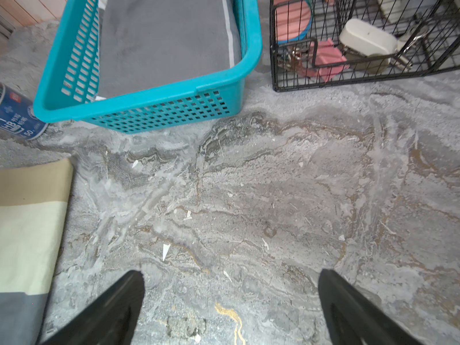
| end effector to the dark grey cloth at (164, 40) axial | 265 mm |
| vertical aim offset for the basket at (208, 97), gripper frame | Up: 59 mm |
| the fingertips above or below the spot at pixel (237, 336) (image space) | Above |
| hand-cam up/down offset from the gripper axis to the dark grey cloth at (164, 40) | Up: 121 mm |
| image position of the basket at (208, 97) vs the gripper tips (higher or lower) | Higher |
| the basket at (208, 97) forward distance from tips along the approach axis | 170 mm |
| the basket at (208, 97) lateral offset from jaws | Left: 34 mm |
